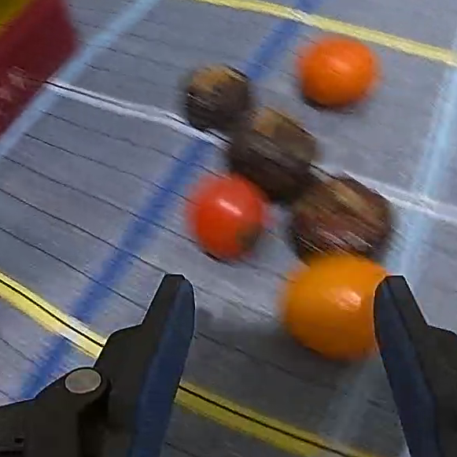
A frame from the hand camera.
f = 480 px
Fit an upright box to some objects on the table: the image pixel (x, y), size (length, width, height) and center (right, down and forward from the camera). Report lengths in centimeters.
dark brown mushroom: [272, 150], [3.1, 2.9, 3.1], [1.9, -2.4, 19.2] cm

